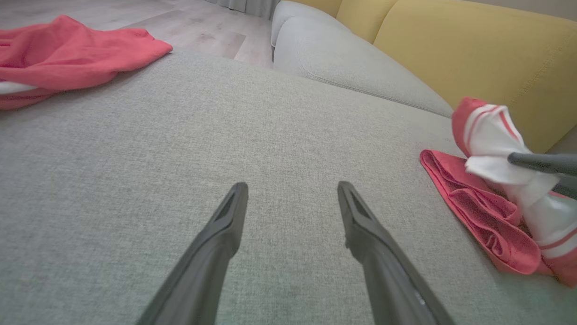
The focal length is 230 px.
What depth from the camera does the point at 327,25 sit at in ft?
4.38

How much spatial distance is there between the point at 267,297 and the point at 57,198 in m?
0.14

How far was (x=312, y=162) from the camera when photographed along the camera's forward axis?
212 mm

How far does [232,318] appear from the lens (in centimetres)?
11.3

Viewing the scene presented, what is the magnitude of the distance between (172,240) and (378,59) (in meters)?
0.96

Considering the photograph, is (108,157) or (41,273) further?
(108,157)

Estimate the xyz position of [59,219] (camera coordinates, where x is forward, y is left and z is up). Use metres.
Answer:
(0.122, 0.126, -0.031)

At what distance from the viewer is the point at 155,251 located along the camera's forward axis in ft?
0.41

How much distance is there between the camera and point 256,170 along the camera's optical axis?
186 mm

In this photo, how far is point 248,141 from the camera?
8.23 inches

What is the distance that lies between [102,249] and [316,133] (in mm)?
198

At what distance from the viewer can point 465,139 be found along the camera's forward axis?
0.22 metres

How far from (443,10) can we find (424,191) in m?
1.15

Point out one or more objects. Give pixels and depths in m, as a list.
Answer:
- garment (479, 212): 0.201 m

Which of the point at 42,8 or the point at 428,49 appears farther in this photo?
the point at 42,8

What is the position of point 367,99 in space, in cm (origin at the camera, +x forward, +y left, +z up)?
(40.4, -13.8, 11.1)

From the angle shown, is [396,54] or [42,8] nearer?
[396,54]

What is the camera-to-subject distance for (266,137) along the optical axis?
0.726 ft
